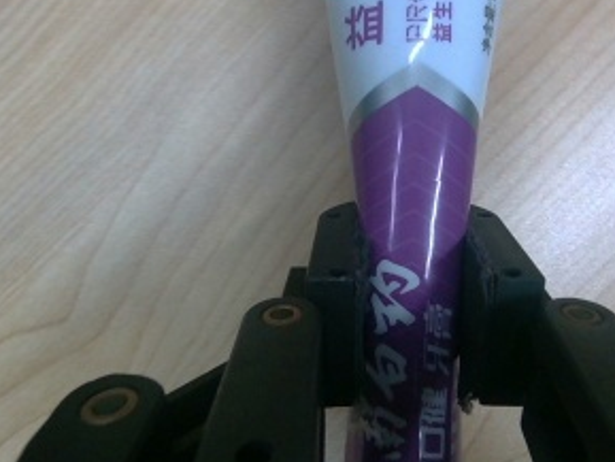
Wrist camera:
Q: Which one is more in the foreground, the spot at (x=405, y=273) or the spot at (x=43, y=460)? Reply in plain English.
A: The spot at (x=43, y=460) is in front.
Q: Looking at this photo, what's the depth of the tube at (x=411, y=218)? Measure in inches. Reply in plain English.
A: Looks like 3.3 in.
Q: what is distance between the tube at (x=411, y=218) and the spot at (x=488, y=303)
Measure in inches. Reply in plain English.
A: 0.8 in or so.
Q: Please report the distance between the lens and the spot at (x=433, y=380). Measure in inches. Reply in plain English.
A: Roughly 3.3 in.
Q: Camera-wise, the spot at (x=488, y=303) or the spot at (x=275, y=24), which is closer? Reply in plain English.
A: That would be the spot at (x=488, y=303).
Q: What's the distance to the spot at (x=224, y=13) from the camera position? Measure in inches. Reply in plain English.
A: Depth: 5.3 in.
Q: Where along the depth axis is the spot at (x=582, y=18), counting from the camera? Measure in inches. Reply in plain English.
A: It's roughly 4.6 in from the lens.
